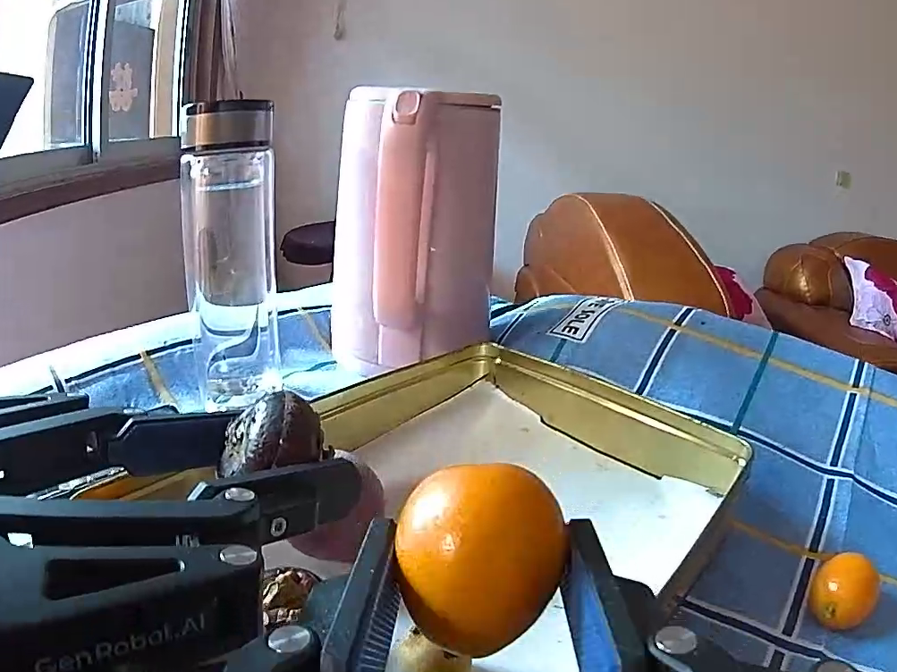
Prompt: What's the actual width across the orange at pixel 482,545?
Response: approx. 3.3 cm

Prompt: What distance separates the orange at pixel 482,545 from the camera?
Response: approx. 9.7 cm

